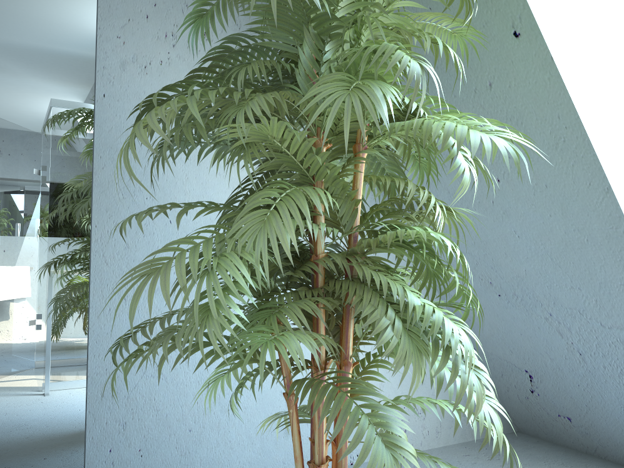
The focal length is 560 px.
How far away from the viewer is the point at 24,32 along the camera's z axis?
77.7 inches

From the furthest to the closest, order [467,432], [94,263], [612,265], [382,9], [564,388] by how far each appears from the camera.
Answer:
[467,432], [564,388], [94,263], [612,265], [382,9]

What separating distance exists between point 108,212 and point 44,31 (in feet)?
2.24

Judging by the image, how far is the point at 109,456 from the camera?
6.67 feet

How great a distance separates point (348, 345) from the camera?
125 cm

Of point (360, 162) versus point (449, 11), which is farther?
point (449, 11)

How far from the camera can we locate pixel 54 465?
1.96 m

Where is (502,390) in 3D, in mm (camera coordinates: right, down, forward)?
(1010, 829, 2931)

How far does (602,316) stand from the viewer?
2.09 meters

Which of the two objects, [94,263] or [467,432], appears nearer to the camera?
[94,263]

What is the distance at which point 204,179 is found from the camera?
2.26 m

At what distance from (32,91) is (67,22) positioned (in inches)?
11.5

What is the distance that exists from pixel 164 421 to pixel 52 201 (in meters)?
0.92

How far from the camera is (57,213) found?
1998mm

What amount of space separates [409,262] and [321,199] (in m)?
0.30

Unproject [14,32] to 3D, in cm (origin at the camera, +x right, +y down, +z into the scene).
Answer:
(-105, -71, 196)

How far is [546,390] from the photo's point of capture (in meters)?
2.64

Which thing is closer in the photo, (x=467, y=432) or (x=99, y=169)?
(x=99, y=169)

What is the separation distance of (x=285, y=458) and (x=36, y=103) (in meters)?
1.71

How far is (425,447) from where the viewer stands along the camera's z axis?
2.75 m

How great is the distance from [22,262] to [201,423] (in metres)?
0.91

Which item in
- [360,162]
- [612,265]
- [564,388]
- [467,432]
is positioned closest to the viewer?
[360,162]

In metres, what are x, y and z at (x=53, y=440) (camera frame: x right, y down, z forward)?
(-0.91, 0.73, 1.96)
